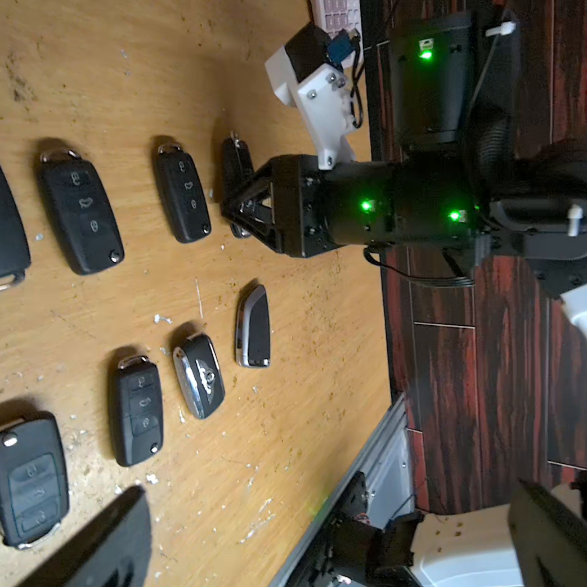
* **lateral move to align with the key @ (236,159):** 0.082m left.
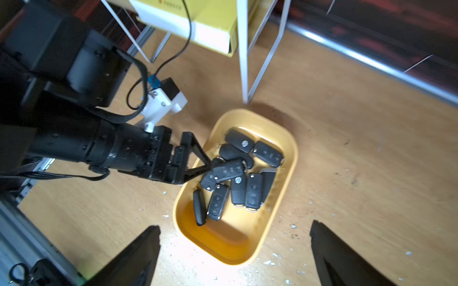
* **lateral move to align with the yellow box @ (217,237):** 0.030m left.
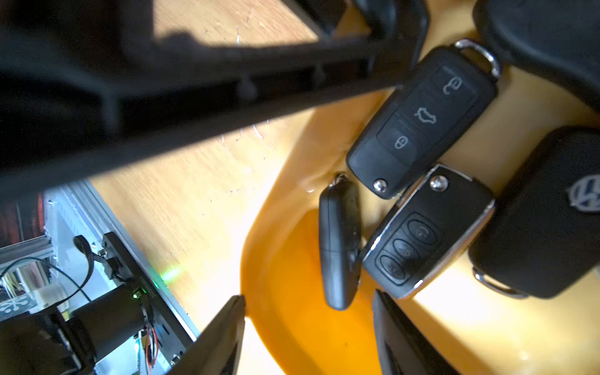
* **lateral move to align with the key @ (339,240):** 0.017m right.
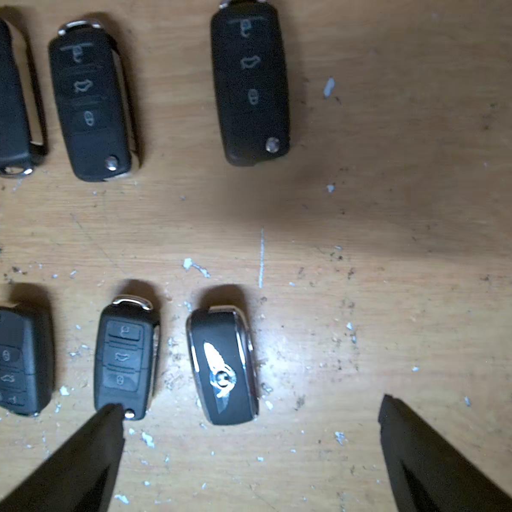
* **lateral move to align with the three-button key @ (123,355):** 0.067m left.
